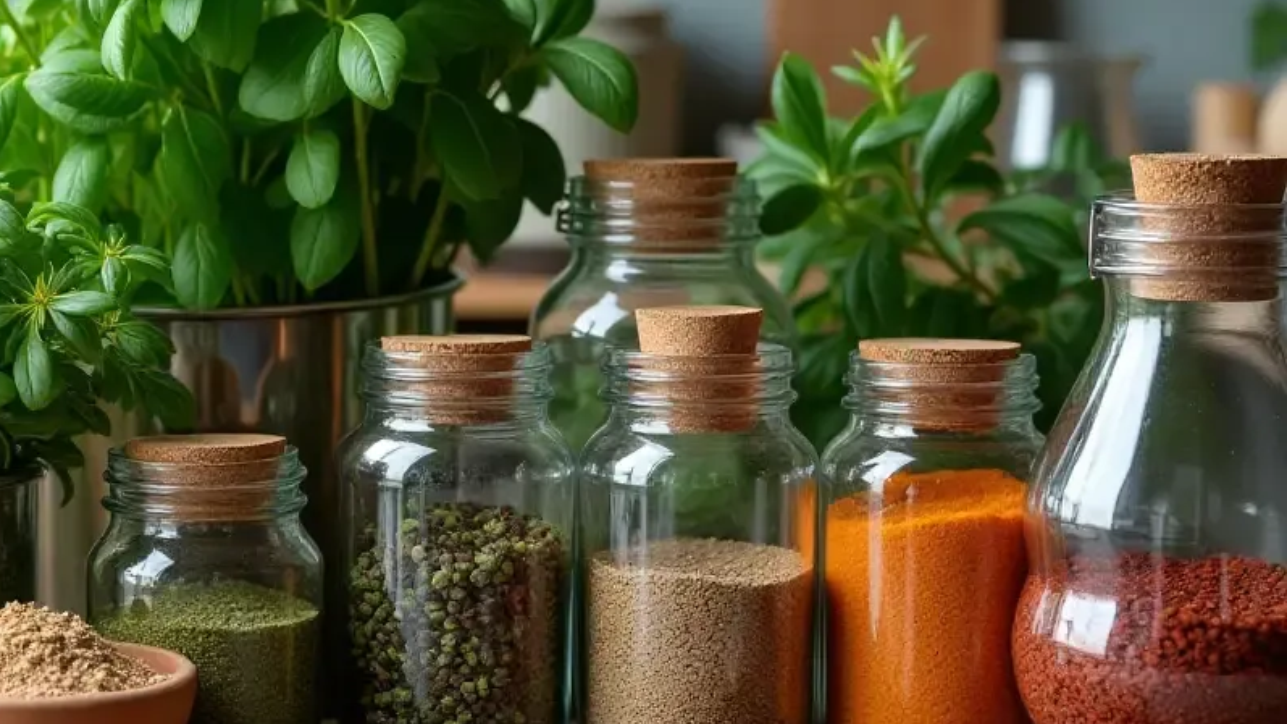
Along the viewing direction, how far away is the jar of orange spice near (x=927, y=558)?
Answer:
Around 126.4 cm.
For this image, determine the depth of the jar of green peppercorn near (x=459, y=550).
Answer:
Maybe 126.8 cm.
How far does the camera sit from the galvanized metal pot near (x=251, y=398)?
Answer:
The depth is 133.7 cm.
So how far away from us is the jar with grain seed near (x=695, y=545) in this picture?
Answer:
Roughly 128.0 cm from the viewpoint.
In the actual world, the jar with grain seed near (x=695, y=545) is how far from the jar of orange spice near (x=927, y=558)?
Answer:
Roughly 8.3 cm.
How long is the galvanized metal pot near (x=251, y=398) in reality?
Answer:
Looks like 18.5 cm.
